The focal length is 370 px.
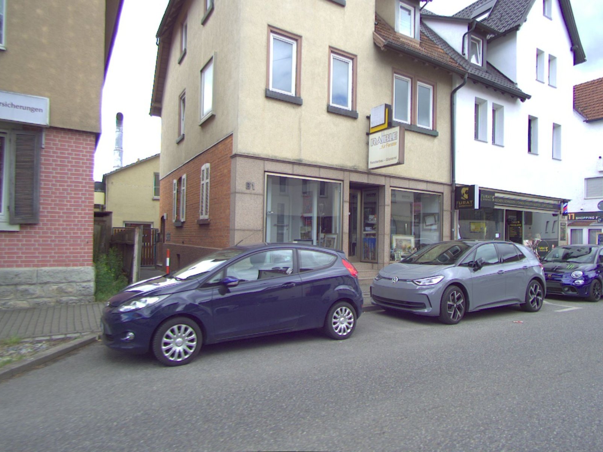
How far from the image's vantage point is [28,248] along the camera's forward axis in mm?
7009

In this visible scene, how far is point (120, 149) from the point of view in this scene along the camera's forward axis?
4459 centimetres

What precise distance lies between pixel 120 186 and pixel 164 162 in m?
8.28

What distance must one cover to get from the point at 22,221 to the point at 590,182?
28235mm

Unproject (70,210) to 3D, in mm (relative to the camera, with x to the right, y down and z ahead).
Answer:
(-4674, -303, 7383)

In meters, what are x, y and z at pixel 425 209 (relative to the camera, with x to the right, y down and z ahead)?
(4.57, -0.57, 13.87)

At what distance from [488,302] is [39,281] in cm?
882

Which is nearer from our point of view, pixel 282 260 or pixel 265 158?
pixel 282 260

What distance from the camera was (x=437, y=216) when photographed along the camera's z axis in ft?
43.3

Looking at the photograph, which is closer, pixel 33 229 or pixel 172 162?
pixel 33 229

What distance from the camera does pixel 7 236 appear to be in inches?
269

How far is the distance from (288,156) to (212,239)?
3.13 meters

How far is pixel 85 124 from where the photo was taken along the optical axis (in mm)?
7445

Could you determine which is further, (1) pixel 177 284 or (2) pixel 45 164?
(2) pixel 45 164

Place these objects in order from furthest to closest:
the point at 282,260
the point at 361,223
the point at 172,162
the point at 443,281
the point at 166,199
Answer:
the point at 166,199, the point at 172,162, the point at 361,223, the point at 443,281, the point at 282,260

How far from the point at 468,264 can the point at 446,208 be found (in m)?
6.46

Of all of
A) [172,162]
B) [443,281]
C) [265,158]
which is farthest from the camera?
[172,162]

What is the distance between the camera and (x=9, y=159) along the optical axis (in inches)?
266

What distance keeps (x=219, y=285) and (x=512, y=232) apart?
15288 mm

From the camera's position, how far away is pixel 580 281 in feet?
32.5

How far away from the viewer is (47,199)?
715 centimetres

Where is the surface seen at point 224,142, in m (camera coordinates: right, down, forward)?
(-2.05, -2.15, 9.90)

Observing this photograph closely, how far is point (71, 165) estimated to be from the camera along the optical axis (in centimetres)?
738
